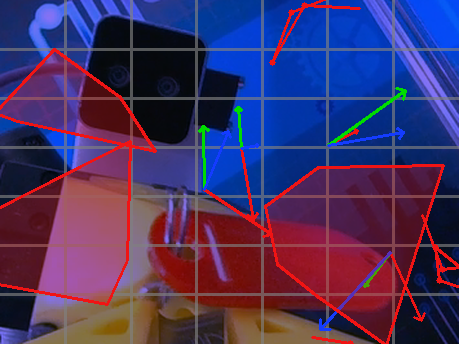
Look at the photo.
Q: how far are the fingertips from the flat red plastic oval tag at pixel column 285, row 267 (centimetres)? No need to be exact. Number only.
2
